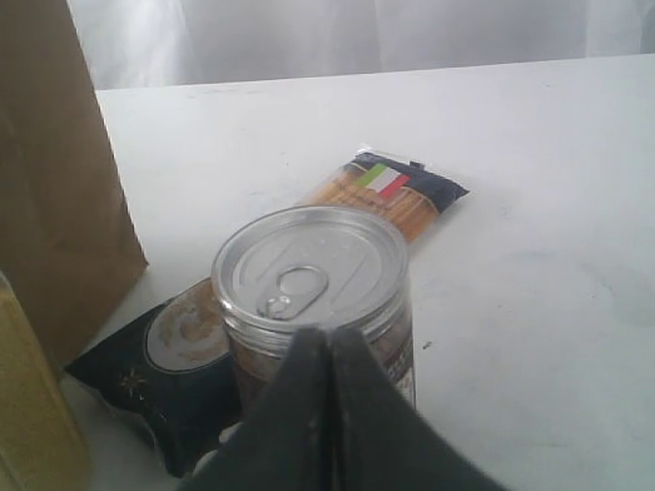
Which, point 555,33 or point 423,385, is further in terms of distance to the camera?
point 555,33

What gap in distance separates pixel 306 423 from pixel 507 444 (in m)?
0.252

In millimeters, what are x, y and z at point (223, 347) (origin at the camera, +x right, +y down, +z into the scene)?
(-57, 56, 342)

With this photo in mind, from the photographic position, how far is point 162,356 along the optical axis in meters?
0.335

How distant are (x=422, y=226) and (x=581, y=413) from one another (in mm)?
171

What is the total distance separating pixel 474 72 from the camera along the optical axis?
69.5 centimetres

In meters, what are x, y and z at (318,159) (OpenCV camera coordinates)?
(-0.008, -0.079, 0.563)

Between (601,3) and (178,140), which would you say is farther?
(601,3)

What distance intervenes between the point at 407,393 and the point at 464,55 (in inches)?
24.16

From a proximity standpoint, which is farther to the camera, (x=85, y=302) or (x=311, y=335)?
(x=85, y=302)

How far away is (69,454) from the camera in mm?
297

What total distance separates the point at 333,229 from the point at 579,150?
356 millimetres

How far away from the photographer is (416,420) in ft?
0.281

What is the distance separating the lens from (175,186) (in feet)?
1.796

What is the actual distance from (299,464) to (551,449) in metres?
0.265

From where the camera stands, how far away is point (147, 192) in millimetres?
544

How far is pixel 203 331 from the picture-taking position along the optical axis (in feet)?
1.150

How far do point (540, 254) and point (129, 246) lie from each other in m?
0.286

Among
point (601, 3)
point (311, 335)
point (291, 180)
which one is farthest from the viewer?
point (601, 3)

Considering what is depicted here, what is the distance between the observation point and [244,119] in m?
0.651

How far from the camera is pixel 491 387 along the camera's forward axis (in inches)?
13.32

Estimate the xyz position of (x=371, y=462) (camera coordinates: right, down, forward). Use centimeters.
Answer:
(0.5, 2.6, 7.5)

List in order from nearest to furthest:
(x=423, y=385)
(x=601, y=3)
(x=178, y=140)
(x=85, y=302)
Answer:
(x=423, y=385)
(x=85, y=302)
(x=178, y=140)
(x=601, y=3)
